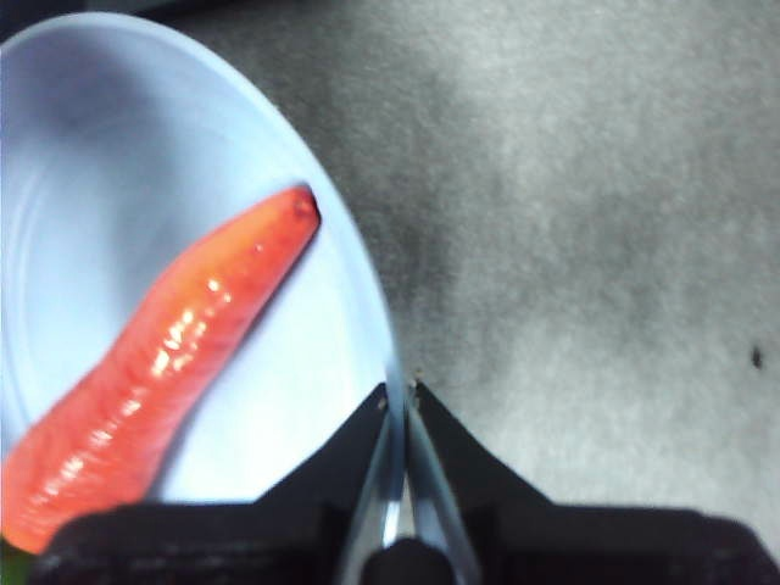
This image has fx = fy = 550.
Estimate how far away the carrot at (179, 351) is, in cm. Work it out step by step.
Physical size: about 14.1 cm
Endpoints: (16, 545), (312, 196)
Size in pixels = sqrt((312 - 16)^2 + (545 - 196)^2) = 458 px
Distance = focal length * physical size / size in pixels = 550 * 14.1 / 458 = 16.9 cm
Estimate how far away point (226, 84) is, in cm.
15.3
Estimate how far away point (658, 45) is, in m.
0.138
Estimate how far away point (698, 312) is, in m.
0.140
